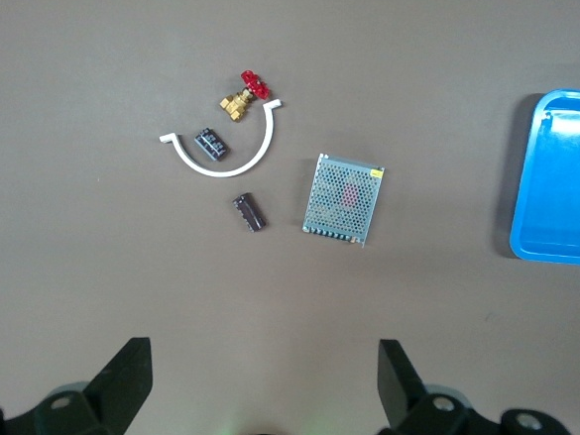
**Question:** Depth to the point at [561, 204], please.
a. 61.7 centimetres
b. 14.2 centimetres
c. 23.1 centimetres
d. 37.8 centimetres
**Answer:** a.

**Question:** Find the depth of the black capacitor at [210, 144].
a. 206.3 centimetres
b. 32.1 centimetres
c. 111.0 centimetres
d. 59.7 centimetres
**Answer:** d.

**Question:** Which has the larger depth value, the point at [385, 11] or the point at [328, 359]?
a. the point at [385, 11]
b. the point at [328, 359]
**Answer:** b.

**Question:** Calculate the distance from the dark brown capacitor at [248, 211] to the black capacitor at [210, 144].
a. 22.8 centimetres
b. 43.0 centimetres
c. 12.1 centimetres
d. 80.9 centimetres
**Answer:** c.

**Question:** I'd like to know which is nearer the camera: the point at [82, 251] or the point at [569, 97].
a. the point at [569, 97]
b. the point at [82, 251]
**Answer:** a.

**Question:** Give an estimate of the distance between the point at [569, 97] and the point at [426, 235].
a. 28.7 centimetres
b. 45.5 centimetres
**Answer:** a.

